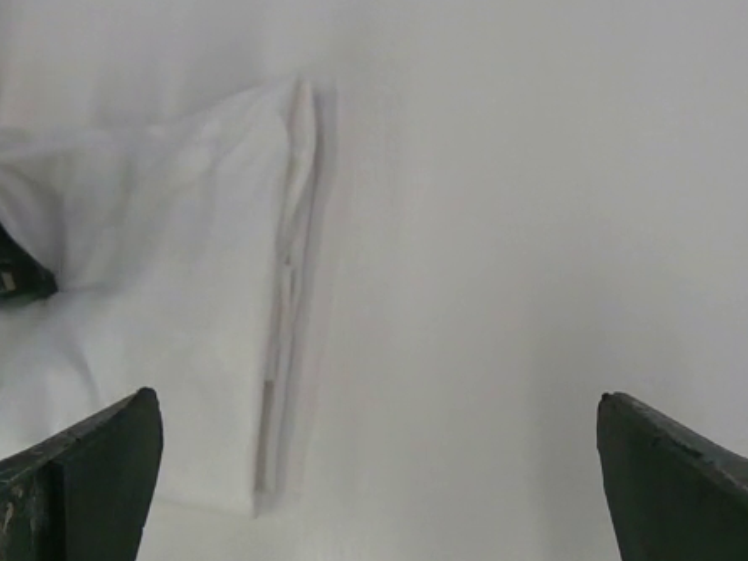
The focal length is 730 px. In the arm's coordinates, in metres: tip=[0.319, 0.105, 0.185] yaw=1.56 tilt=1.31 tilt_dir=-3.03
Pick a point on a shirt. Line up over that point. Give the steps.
Shirt: at (190, 272)
Going straight down, the gripper lands at: (565, 513)
Gap right in the picture ≈ -0.196 m
Gap up in the picture ≈ 0.142 m
Picture right, in the arm's axes = (cos(yaw), sin(yaw)) = (cos(1.56), sin(1.56)) = (0.011, 1.000)
Picture up, in the arm's axes = (-sin(yaw), cos(yaw)) = (-1.000, 0.011)
Move = gap right × picture right + gap up × picture up = -0.196 × (0.011, 1.000) + 0.142 × (-1.000, 0.011) = (-0.144, -0.194) m
Target = tip + move = (0.319, 0.105) + (-0.144, -0.194) = (0.175, -0.089) m
Distance to move = √((-0.144)² + (-0.194)²) = 0.242 m
Lined up before moving (within 0.02 m)? 0.242 ≥ 0.02, so no
